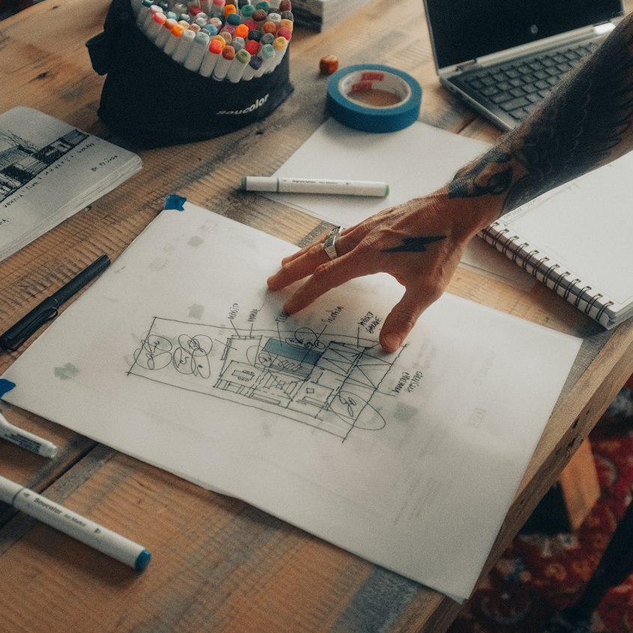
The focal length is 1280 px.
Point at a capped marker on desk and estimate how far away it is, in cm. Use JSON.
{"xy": [66, 521], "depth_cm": 100.5}
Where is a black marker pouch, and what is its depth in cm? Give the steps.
Position in the image: (168, 85)
Edge pixels: (87, 45), (260, 119)
Size in the image = √((260 - 87)² + (119 - 45)²) = 188 px
True size ≈ 19.6 cm
Depth = focal length × true size / size in the image = 1280 × 19.6 / 188 = 133.4 cm
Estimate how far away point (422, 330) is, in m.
1.164
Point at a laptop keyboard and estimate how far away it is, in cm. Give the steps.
Position in the image: (521, 78)
Edge pixels: (469, 94), (597, 42)
Size in the image = √((597 - 469)² + (94 - 42)²) = 138 px
True size ≈ 16.0 cm
Depth = focal length × true size / size in the image = 1280 × 16.0 / 138 = 148.4 cm
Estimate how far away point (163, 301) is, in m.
1.167
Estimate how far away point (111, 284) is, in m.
1.185
